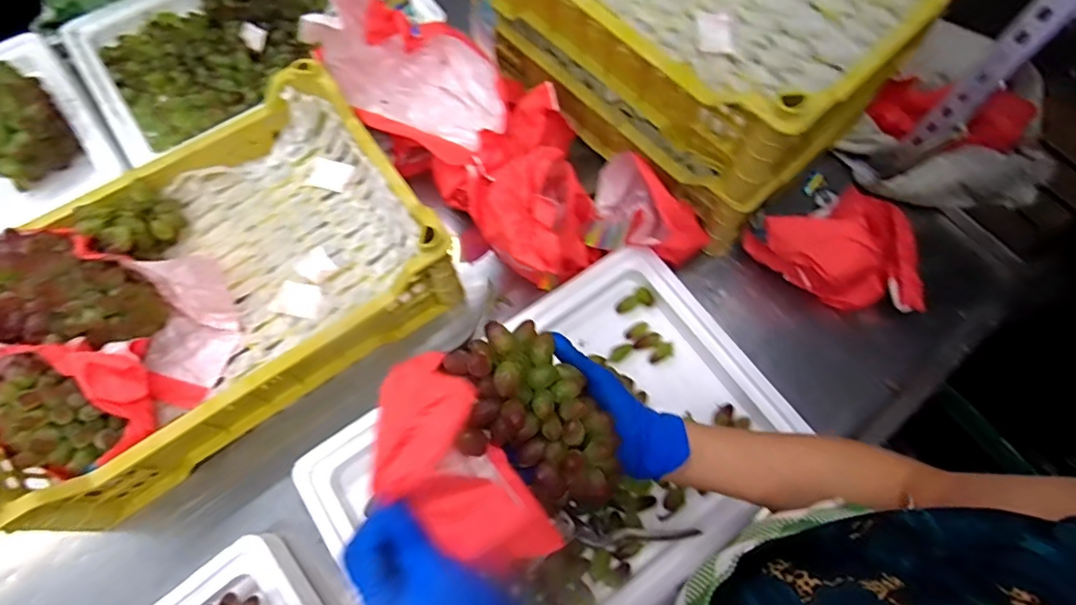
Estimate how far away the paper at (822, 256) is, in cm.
59.5
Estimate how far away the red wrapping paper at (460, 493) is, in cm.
34.9
